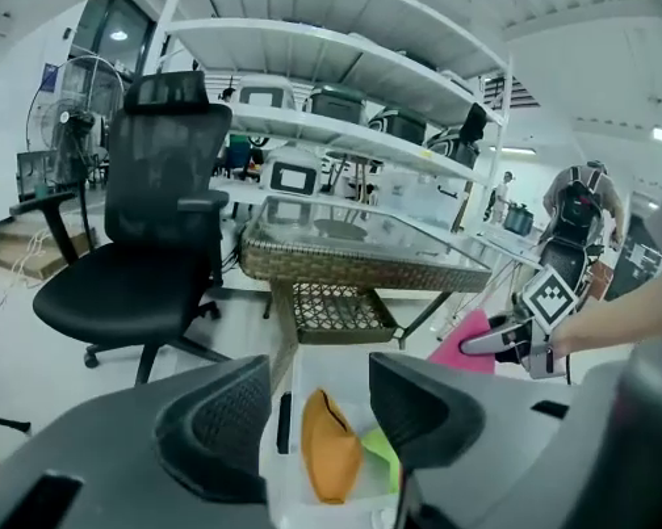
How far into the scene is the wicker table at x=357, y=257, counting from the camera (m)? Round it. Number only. 0.34
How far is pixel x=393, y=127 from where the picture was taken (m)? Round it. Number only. 0.92
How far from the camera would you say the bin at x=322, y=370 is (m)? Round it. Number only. 0.84
